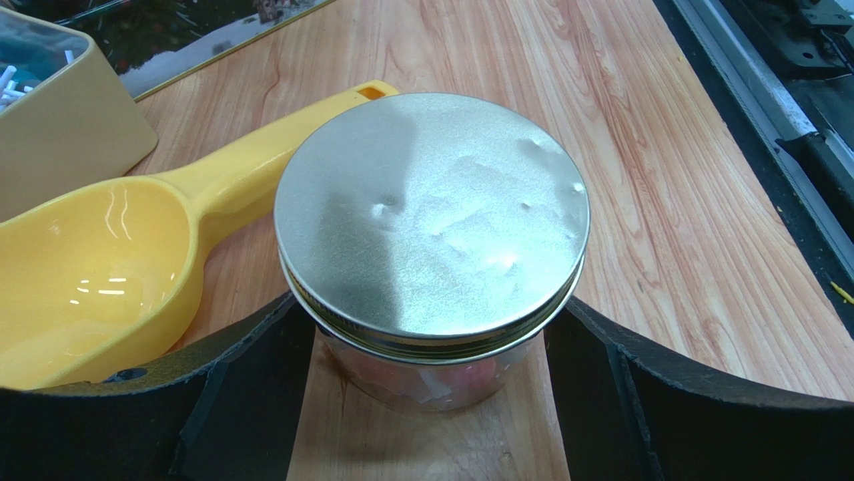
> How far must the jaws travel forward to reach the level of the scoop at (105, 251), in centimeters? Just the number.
0.9
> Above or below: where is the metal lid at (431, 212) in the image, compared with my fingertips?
above
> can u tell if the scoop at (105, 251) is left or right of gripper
left
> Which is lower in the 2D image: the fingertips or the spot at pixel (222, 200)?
the fingertips
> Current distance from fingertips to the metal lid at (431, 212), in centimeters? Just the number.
5.3
